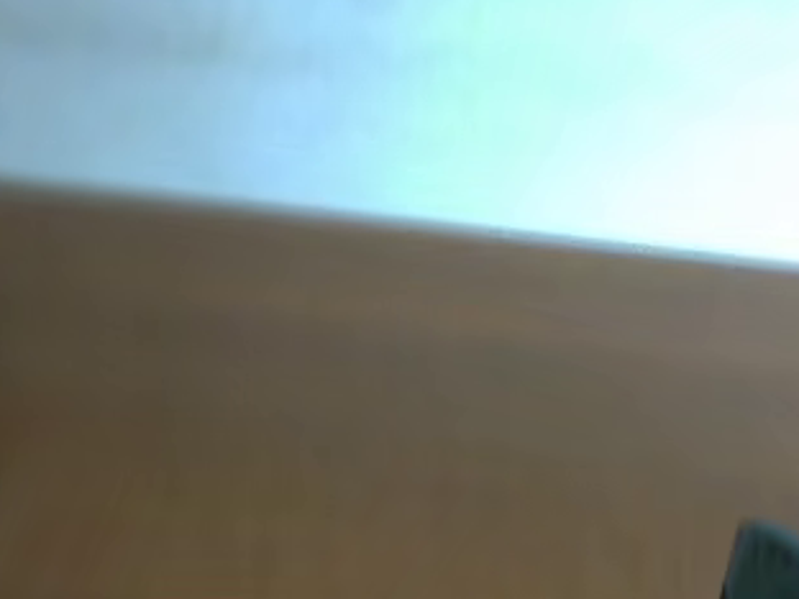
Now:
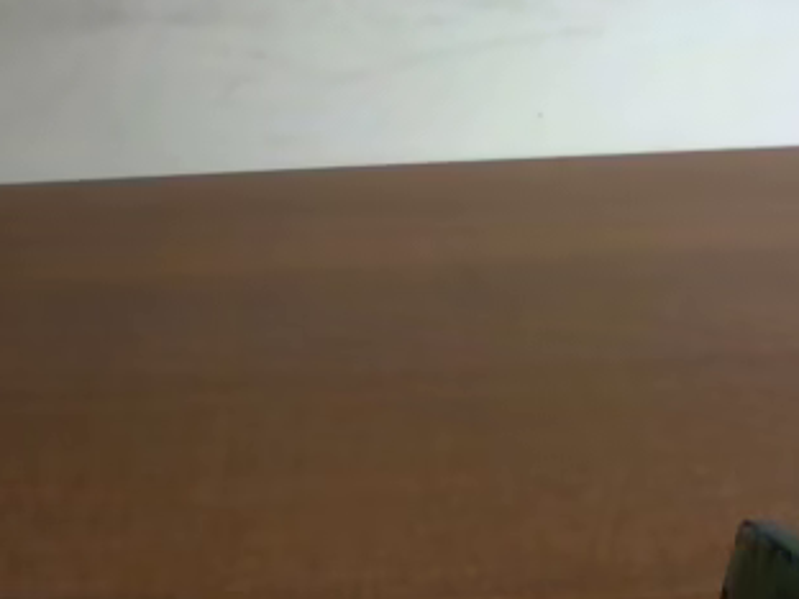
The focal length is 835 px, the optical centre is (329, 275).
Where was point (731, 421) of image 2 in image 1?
[715, 526]
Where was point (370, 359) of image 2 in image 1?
[400, 416]
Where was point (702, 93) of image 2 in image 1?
[741, 199]
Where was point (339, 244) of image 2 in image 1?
[384, 296]
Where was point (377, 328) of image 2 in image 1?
[410, 386]
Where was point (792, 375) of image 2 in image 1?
[778, 491]
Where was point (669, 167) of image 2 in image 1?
[699, 264]
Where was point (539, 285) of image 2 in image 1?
[561, 366]
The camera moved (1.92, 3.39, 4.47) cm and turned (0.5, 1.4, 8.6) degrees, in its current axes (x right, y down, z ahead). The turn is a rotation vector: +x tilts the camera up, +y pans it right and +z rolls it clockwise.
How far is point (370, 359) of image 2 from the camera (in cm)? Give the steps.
Match in image 1: (400, 416)
Lens distortion: small
Corrected for the turn = (400, 416) rotated by (-0.5, -1.4, -8.6) degrees = (400, 413)
Disparity in y = 413 − 359 = 54 px
Pixels from centre = 413 − 275 = 138 px
Depth = (focal length × move down − pixels from centre × move ahead) / disparity = (835 × 3.39 − 138 × 4.47) / 54 = (2830.65 − 616.86) / 54 = 2213.79 / 54 = 41.0 cm
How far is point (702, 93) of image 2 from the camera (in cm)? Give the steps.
Match in image 1: (741, 199)
Lens distortion: small
Corrected for the turn = (741, 199) rotated by (-0.5, -1.4, -8.6) degrees = (700, 149)
Disparity in y = 149 − 93 = 56 px
Pixels from centre = 149 − 275 = -126 px
Depth = (focal length × move down − pixels from centre × move ahead) / disparity = (835 × 3.39 − (-126) × 4.47) / 56 = (2830.65 − (-563.22)) / 56 = 3393.87 / 56 = 60.6 cm
